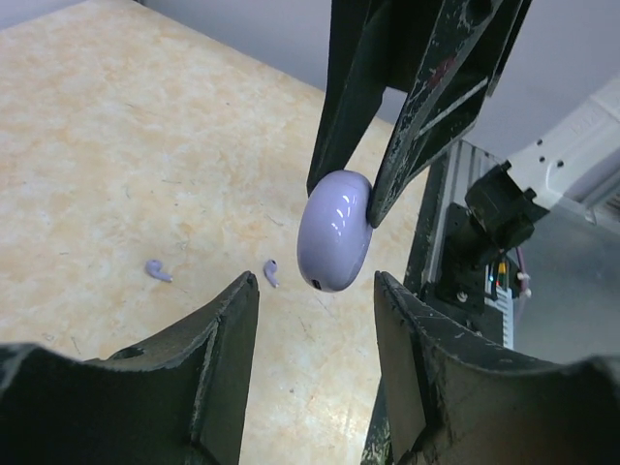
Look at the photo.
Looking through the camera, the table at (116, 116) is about 53.4 cm away.
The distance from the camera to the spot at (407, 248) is 54.2 cm.
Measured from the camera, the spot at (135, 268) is 40.4 cm away.
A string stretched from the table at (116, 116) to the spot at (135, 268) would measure 25.7 cm.
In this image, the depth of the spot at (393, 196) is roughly 14.9 cm.
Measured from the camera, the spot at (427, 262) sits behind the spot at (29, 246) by 16.3 cm.
